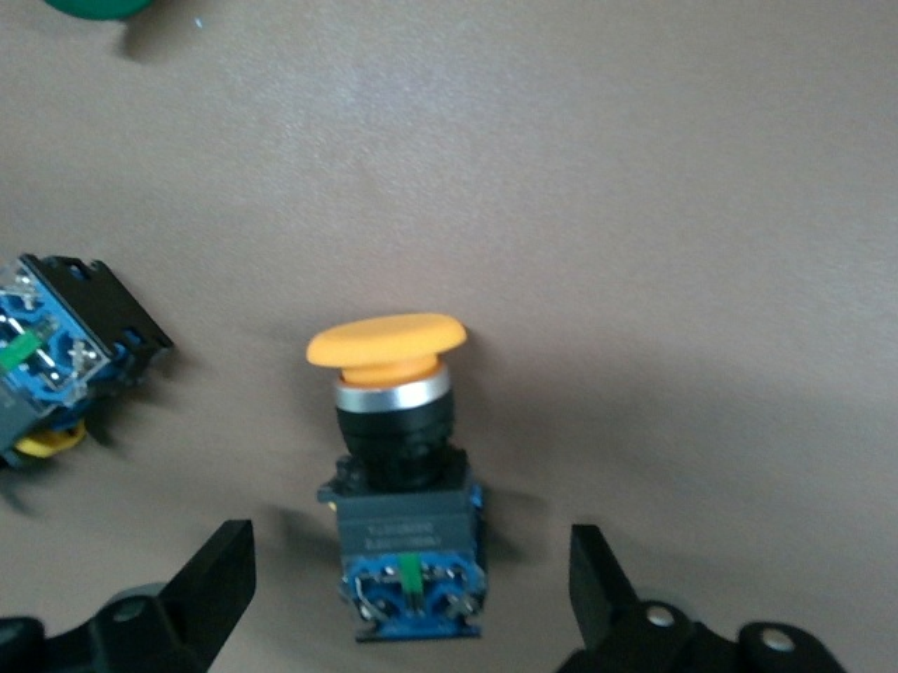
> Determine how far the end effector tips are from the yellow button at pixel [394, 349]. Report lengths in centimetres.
7.2
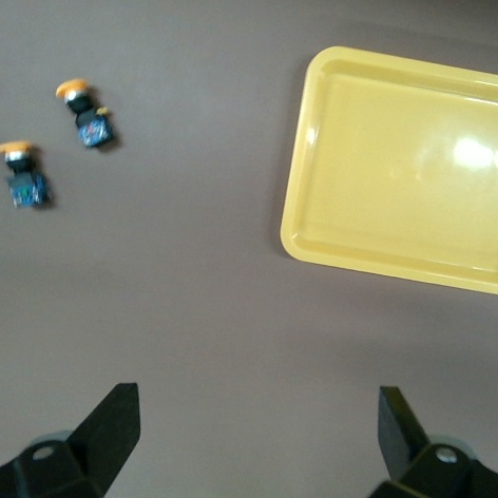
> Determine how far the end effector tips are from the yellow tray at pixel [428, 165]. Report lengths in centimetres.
44.7
